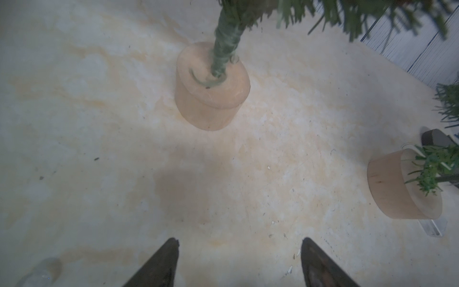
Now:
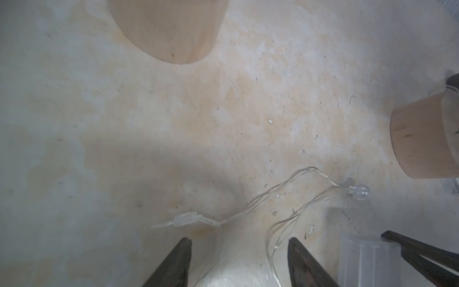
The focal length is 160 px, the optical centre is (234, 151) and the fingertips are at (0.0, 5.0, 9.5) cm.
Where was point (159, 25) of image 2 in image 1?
[205, 116]
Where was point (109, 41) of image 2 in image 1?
[173, 119]
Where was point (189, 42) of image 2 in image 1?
[219, 122]
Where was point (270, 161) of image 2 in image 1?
[268, 196]
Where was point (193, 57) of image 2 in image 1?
[220, 127]
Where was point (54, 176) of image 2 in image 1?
[138, 198]
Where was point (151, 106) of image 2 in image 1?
[193, 157]
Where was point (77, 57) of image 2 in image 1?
[156, 129]
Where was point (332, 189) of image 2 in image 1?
[316, 221]
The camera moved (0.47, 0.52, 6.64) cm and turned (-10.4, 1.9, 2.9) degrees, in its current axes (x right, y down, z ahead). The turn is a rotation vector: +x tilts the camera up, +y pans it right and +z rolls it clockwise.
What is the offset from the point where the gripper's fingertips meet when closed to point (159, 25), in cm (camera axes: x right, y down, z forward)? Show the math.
Match in image 1: (205, 116)
Lens distortion: small
With the camera's turn undone = (205, 116) rotated by (10.4, -1.9, -2.9) degrees = (195, 85)
Disparity in y = 85 - 25 = 60 px
Pixels from centre = 85 - 151 = -66 px
Depth = (focal length · move down - pixels from centre · move ahead) / disparity = (160 · 0.52 - (-66) · 6.64) / 60 = (83.2 - (-438.24)) / 60 = 521.44 / 60 = 8.7 cm
Right of the camera ≈ -4.1 cm
Down from the camera ≈ -6.4 cm
Offset = (right, down, depth) - fingertips = (-4.1, -6.4, 8.7) - (0.0, 5.0, 9.5) = (-4.1, -11.4, -0.8) cm
Between the fingers? no
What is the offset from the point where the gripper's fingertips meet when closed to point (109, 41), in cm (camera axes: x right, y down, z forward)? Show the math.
Match in image 1: (173, 119)
Lens distortion: small
With the camera's turn undone = (173, 119) rotated by (10.4, -1.9, -2.9) degrees = (161, 90)
Disparity in x = 161 - 109 = 52 px
Pixels from centre = 161 - 234 = -73 px
Depth = (focal length · move right - pixels from centre · move ahead) / disparity = (160 · 0.47 - (-73) · 6.64) / 52 = (75.2 - (-484.72)) / 52 = 559.92 / 52 = 10.8 cm
Right of the camera ≈ -8.5 cm
Down from the camera ≈ -7.0 cm
Offset = (right, down, depth) - fingertips = (-8.5, -7.0, 10.8) - (0.0, 5.0, 9.5) = (-8.5, -12.0, 1.3) cm
Between the fingers? no
